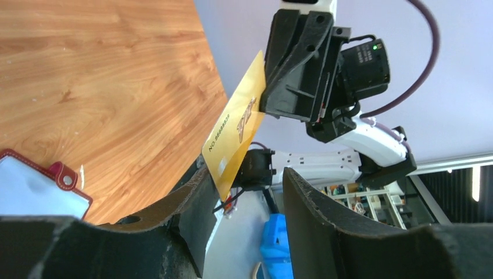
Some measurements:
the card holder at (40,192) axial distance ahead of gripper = 35 millimetres
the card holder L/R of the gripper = Left
